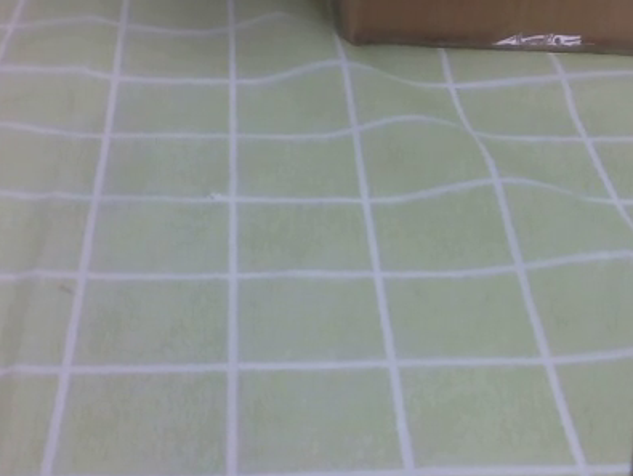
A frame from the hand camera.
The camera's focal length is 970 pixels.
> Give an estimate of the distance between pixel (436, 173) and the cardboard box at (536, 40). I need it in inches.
4.2
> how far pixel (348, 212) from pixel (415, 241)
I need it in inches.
1.1
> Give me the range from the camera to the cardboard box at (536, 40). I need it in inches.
16.9
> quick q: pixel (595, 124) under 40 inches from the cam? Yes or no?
yes
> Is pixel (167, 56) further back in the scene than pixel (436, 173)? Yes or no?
yes
